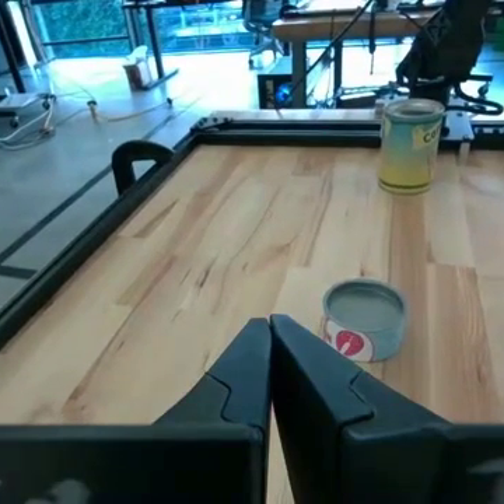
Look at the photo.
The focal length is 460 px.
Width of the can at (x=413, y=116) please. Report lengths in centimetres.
about 6.3 centimetres
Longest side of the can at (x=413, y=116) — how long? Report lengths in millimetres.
about 115 millimetres
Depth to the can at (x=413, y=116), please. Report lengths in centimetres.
about 51.8 centimetres
